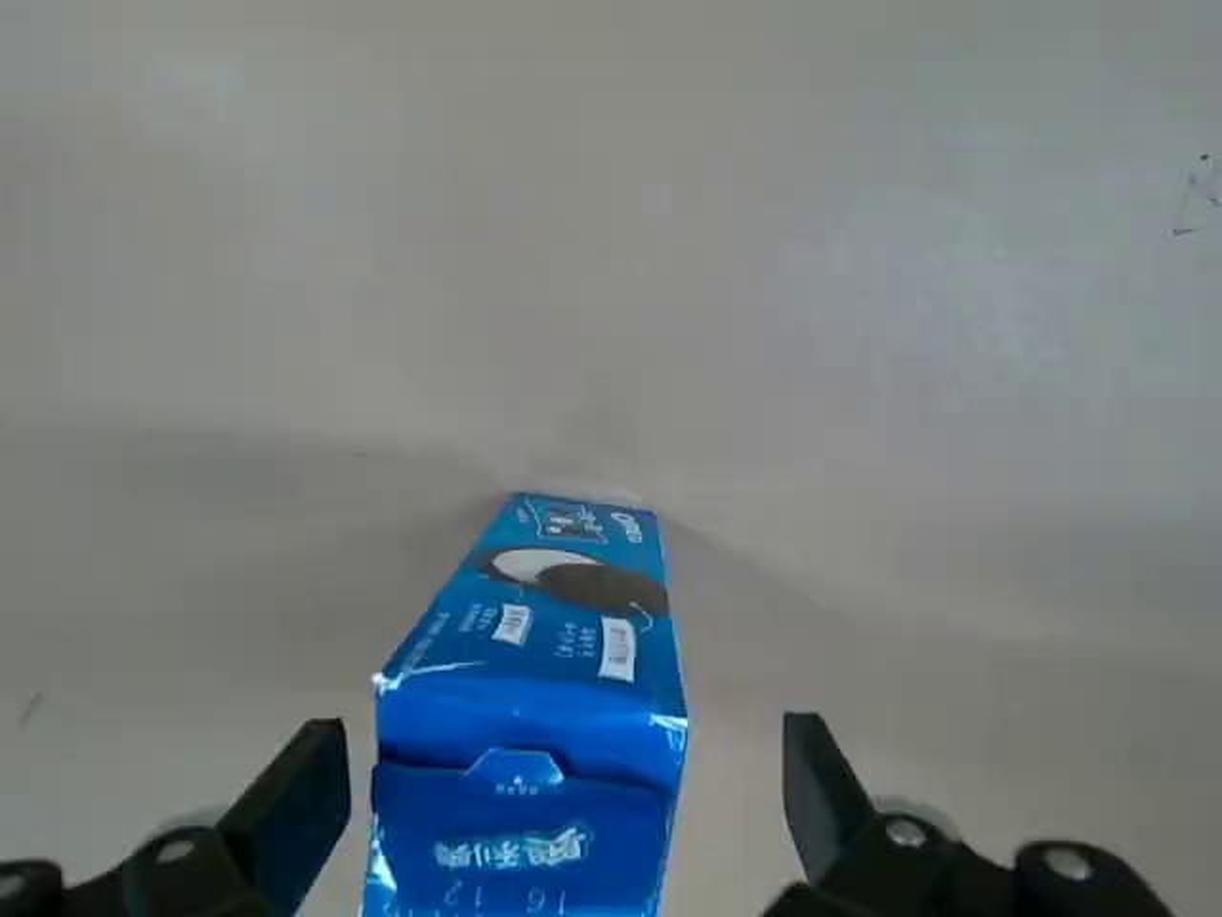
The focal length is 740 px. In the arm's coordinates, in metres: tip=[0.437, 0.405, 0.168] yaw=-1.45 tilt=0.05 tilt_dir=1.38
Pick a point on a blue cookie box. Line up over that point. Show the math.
Blue cookie box: at (543, 669)
Where the gripper would land: (573, 720)
Error right in the picture ≈ -0.005 m
Error up in the picture ≈ 0.015 m
Picture right, in the arm's axes = (cos(yaw), sin(yaw)) = (cos(-1.45), sin(-1.45)) = (0.121, -0.993)
Picture up, in the arm's axes = (-sin(yaw), cos(yaw)) = (0.993, 0.121)
Move = error right × picture right + error up × picture up = -0.005 × (0.121, -0.993) + 0.015 × (0.993, 0.121) = (0.014, 0.007) m
New position = tip + move = (0.437, 0.405) + (0.014, 0.007) = (0.451, 0.412) m
Length of the move = √(0.014² + 0.007²) = 0.016 m
Lined up before the move (within 0.02 m)? 0.016 < 0.02, so yes
